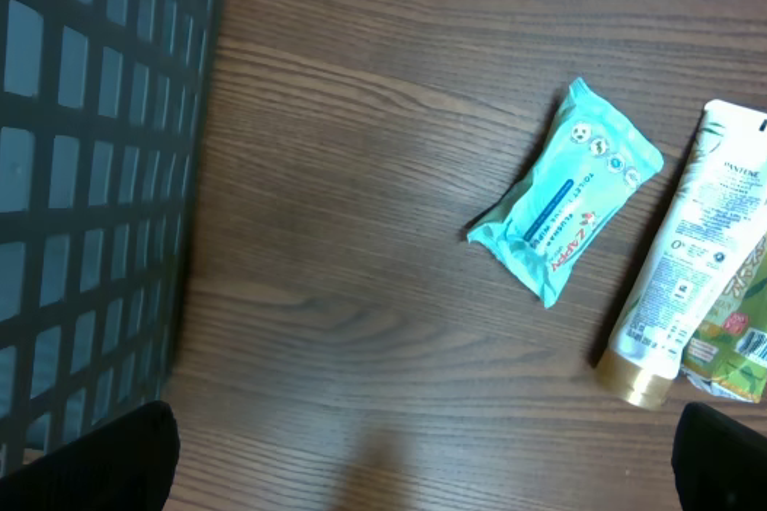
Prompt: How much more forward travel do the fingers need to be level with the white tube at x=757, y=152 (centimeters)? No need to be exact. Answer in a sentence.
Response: The axial distance from the jaws to the white tube at x=757, y=152 is 24 cm.

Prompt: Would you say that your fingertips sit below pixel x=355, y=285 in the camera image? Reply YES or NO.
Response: YES.

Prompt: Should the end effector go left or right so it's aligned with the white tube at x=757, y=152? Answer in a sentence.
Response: The side of the gripper that the white tube at x=757, y=152 is on is the right.

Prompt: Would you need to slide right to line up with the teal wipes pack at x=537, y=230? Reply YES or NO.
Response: YES

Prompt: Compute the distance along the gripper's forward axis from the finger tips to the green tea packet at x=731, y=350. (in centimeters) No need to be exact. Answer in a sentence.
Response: To be level with the green tea packet at x=731, y=350, the gripper must still advance 18 cm.

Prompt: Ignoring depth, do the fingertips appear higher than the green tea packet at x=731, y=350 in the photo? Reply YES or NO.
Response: NO.

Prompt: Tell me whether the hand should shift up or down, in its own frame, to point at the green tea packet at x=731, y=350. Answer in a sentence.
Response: In the gripper's frame, pointing straight at the green tea packet at x=731, y=350 requires the gripper to move down.

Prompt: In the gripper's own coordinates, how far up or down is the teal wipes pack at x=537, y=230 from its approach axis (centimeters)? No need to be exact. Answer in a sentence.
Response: The TCP, moving up or down in the gripper frame to center on the teal wipes pack at x=537, y=230, needs to go 5 cm down.

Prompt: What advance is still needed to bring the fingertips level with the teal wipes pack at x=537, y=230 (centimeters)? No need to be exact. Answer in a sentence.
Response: To be level with the teal wipes pack at x=537, y=230, the gripper must still advance 22 cm.

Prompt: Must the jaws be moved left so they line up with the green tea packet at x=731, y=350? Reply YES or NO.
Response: NO

